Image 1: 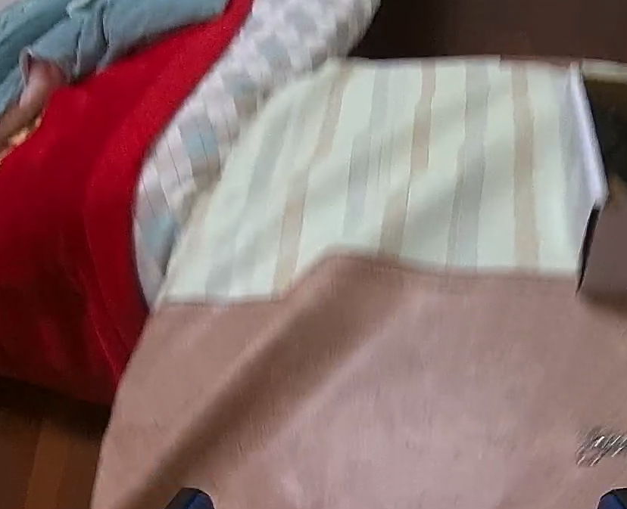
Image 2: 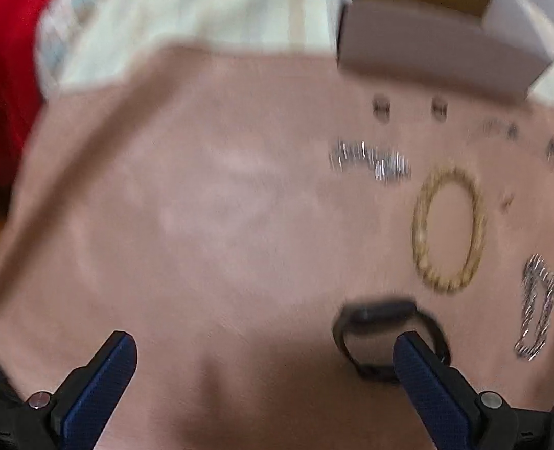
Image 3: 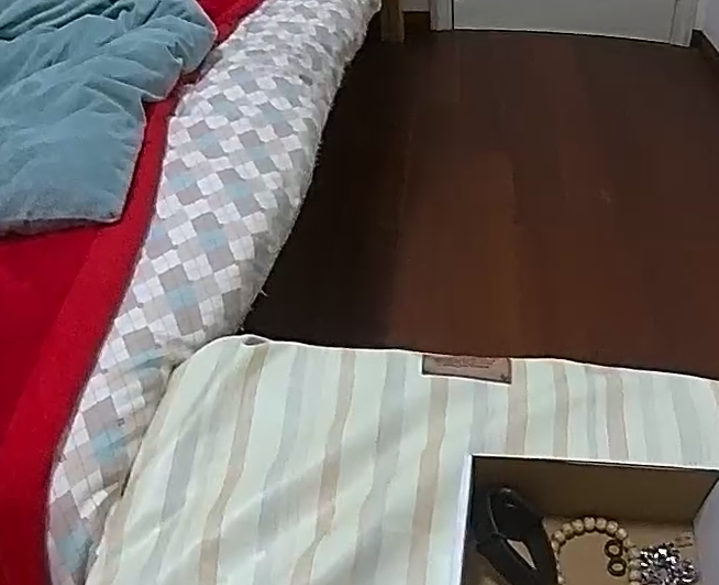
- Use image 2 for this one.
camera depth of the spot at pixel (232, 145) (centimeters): 19
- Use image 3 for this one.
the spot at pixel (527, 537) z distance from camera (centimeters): 43
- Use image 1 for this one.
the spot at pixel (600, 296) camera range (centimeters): 21
